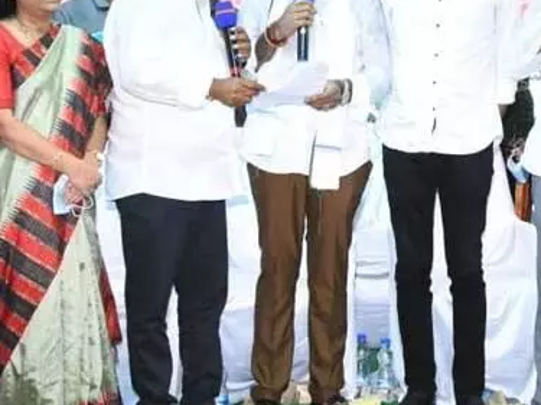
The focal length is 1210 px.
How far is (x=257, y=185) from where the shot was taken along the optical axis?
398 cm

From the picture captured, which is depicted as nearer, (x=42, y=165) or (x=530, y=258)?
(x=42, y=165)

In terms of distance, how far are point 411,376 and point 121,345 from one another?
982mm

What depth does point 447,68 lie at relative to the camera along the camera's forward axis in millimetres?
3795

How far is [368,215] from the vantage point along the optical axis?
177 inches

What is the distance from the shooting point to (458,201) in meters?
3.87

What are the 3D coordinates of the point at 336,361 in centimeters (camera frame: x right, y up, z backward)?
(23, -53, -412)

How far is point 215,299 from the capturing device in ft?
13.0

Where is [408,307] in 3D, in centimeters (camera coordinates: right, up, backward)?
(46, -35, -402)

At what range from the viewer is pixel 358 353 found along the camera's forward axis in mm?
4484

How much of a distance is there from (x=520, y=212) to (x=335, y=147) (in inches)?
69.2

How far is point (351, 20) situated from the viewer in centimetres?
391

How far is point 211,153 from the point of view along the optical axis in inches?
148

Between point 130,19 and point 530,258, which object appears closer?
point 130,19

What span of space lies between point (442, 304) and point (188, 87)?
1267mm

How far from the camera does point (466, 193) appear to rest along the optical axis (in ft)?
12.6

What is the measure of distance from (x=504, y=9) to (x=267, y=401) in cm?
151

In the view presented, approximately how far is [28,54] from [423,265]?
55.3 inches

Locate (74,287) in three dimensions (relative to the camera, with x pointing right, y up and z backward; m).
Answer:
(-0.58, -0.25, -3.75)

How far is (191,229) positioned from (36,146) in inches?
21.1
